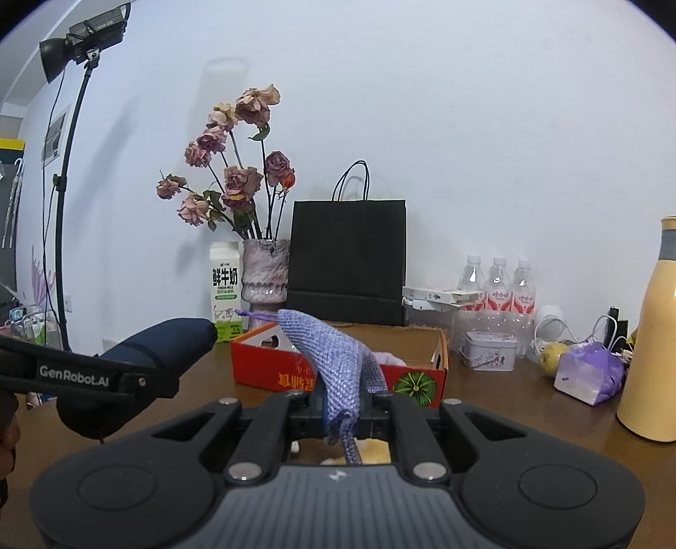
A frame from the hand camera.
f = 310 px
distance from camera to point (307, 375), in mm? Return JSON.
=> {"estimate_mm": 442}
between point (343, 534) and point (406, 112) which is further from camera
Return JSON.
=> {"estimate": "point (406, 112)"}
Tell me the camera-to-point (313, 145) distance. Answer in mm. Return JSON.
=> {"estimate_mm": 741}
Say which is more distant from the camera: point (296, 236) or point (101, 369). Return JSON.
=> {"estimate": "point (296, 236)"}
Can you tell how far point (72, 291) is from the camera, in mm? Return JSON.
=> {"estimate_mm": 1147}
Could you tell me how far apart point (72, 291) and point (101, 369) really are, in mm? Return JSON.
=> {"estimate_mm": 1612}
